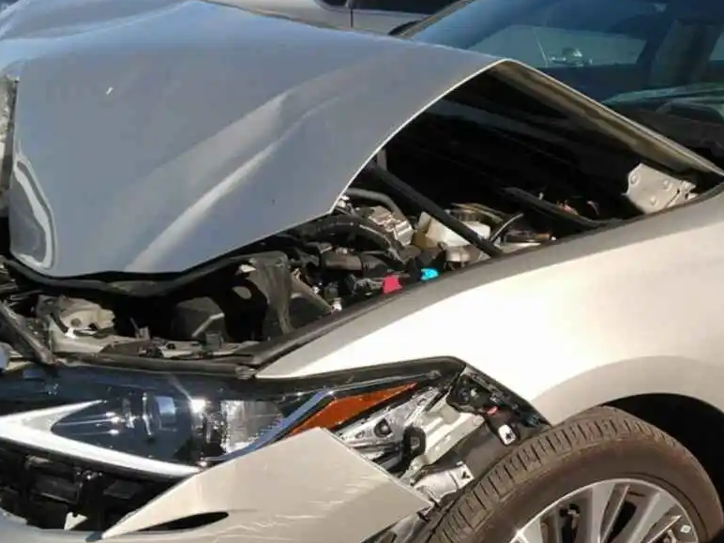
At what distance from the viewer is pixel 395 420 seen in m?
2.29

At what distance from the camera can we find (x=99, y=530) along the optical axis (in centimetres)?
218

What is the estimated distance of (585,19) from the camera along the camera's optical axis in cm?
372

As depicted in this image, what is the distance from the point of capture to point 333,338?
2.29 metres

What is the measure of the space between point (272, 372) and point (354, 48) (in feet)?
2.86

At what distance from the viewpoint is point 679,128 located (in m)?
3.10

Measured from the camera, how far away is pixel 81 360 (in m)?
2.41

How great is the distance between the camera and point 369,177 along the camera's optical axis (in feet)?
9.80

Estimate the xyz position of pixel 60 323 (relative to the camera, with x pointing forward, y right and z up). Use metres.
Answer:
(2.68, -0.58, -0.11)

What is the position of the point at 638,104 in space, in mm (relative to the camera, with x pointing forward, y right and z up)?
(3333, 707, 429)

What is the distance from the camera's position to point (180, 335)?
107 inches

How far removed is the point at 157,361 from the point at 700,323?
1.04 m

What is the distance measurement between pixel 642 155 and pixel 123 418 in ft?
4.07

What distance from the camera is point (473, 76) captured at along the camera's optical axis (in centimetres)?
260

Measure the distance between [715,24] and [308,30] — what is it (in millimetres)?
1110

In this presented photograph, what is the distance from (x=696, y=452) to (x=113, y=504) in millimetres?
1226

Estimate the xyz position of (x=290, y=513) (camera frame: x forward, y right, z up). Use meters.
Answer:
(2.17, -0.12, -0.40)
